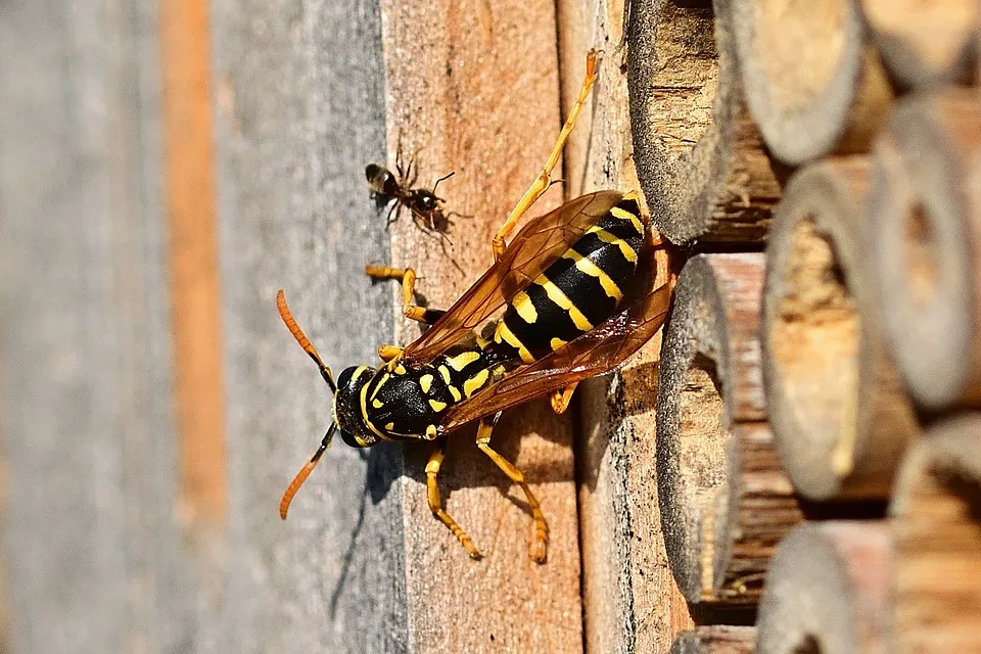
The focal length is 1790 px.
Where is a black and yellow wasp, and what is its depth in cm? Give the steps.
Pixel: (518, 351)
Edges: (281, 514), (645, 224)
Size in pixels = √((645 - 281)² + (514 - 224)²) = 465 px
Physical size ≈ 2.3 cm
Depth = focal length · physical size / size in pixels = 1790 · 2.3 / 465 = 8.9 cm
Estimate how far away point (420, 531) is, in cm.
8.5
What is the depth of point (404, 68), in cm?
8.5
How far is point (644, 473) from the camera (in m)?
0.080
